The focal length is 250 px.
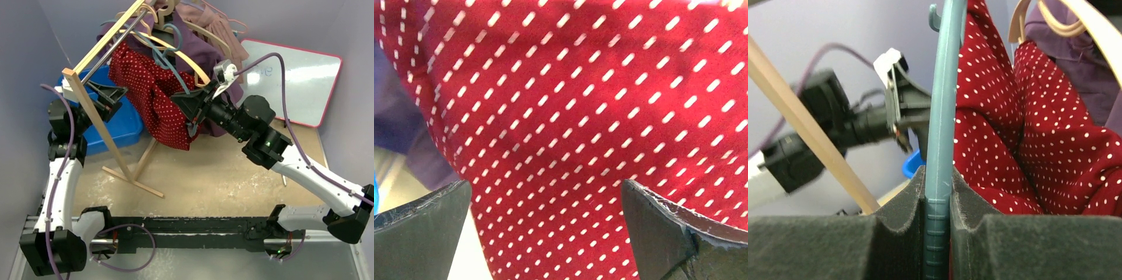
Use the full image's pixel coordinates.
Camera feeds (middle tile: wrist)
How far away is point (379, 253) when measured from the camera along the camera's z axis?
0.071 m

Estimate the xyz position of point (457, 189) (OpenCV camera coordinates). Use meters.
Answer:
(-0.053, 0.025, 0.127)

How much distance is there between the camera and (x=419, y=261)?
0.092 m

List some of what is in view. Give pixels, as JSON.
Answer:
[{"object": "skirt", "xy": [598, 116]}]

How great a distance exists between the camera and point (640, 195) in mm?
114

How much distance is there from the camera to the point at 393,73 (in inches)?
11.35

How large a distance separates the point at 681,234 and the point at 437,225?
9.4cm

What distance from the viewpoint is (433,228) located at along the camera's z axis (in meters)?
0.103

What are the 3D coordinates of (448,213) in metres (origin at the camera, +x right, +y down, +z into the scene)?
(-0.053, 0.035, 0.117)

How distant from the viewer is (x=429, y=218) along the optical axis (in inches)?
3.86

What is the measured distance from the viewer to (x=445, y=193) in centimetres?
11.4

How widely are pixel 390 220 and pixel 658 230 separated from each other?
0.095 m

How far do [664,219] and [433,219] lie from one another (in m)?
0.090

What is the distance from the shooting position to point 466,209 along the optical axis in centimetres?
13.9

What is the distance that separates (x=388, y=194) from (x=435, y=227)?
1.108ft
